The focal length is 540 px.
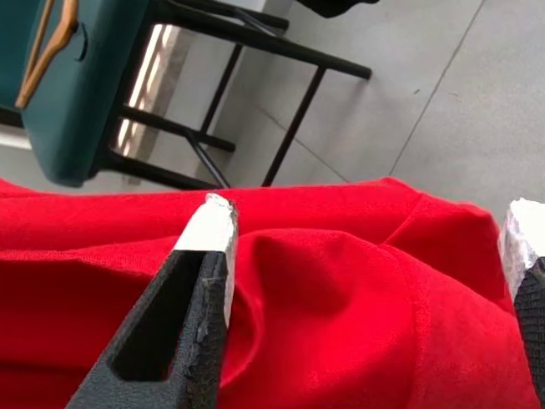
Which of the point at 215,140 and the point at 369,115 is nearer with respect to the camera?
the point at 369,115

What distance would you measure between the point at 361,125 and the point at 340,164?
0.363 feet

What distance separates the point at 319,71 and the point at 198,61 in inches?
16.56

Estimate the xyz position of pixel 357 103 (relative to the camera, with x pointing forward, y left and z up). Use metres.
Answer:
(1.301, -0.209, 0.244)

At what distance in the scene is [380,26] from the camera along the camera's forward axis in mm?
1273

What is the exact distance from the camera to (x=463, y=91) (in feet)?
3.490

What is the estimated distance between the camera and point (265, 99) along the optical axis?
1.602 metres

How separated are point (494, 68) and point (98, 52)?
721mm

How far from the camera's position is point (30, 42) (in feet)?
3.865

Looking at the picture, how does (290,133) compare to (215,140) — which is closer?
(290,133)

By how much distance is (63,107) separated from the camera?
39.89 inches

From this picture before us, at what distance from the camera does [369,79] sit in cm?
128.1

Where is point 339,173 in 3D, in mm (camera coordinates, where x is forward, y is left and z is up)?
(1318, -167, 76)

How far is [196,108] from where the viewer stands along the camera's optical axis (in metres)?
1.575

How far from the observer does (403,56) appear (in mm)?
1203

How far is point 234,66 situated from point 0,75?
1.976 feet

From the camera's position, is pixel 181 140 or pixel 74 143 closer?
pixel 74 143
